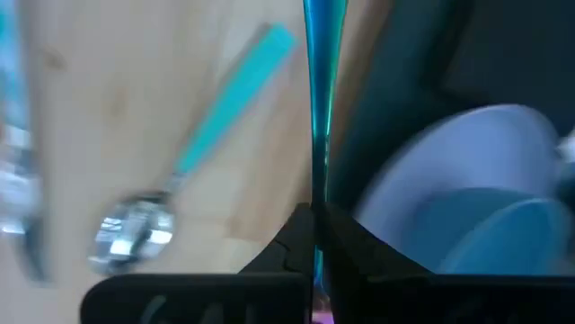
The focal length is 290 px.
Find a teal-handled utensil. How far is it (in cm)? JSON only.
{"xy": [324, 57], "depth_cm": 9.0}
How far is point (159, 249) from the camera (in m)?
0.227
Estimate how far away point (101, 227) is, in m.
0.204
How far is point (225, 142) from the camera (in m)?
0.210
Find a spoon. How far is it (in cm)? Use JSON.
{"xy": [137, 228], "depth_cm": 21.2}
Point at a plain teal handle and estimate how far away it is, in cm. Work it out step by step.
Pixel: (262, 61)
Endpoints: (175, 169), (287, 30)
Apparent span = sqrt((287 - 175)^2 + (169 - 30)^2) = 179 px
Actual span: about 12.2 cm
Depth = focal length * actual span / apparent span = 290 * 12.2 / 179 = 19.8 cm
